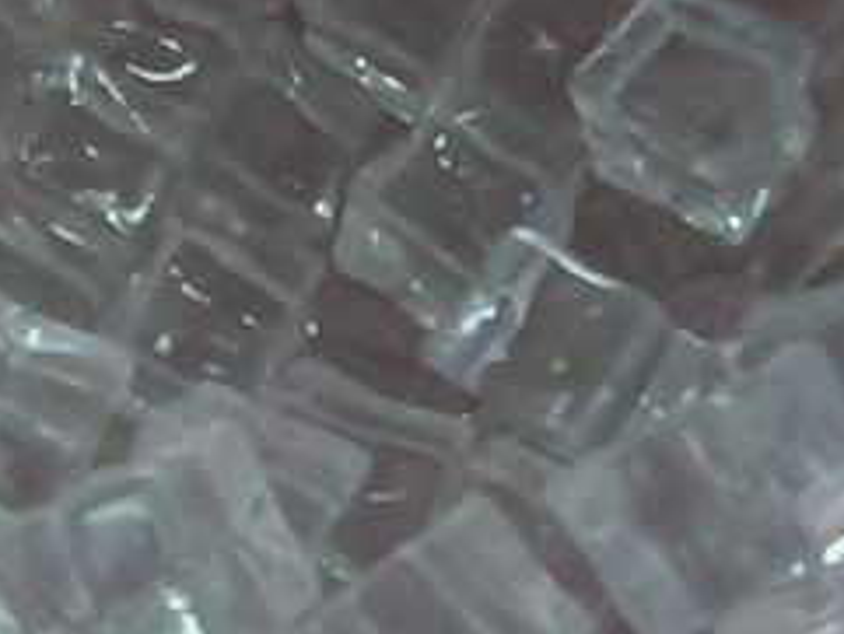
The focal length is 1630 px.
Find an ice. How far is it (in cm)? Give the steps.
Position in the image: (691, 99)
Opposite edges: (596, 51), (801, 157)
Size in pixels = √((801 - 596)² + (157 - 51)²) = 231 px
Physical size ≈ 2.7 cm
Depth = focal length × physical size / size in pixels = 1630 × 2.7 / 231 = 19.1 cm
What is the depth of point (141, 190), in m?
0.196
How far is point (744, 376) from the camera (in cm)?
16.7
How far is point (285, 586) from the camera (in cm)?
16.0
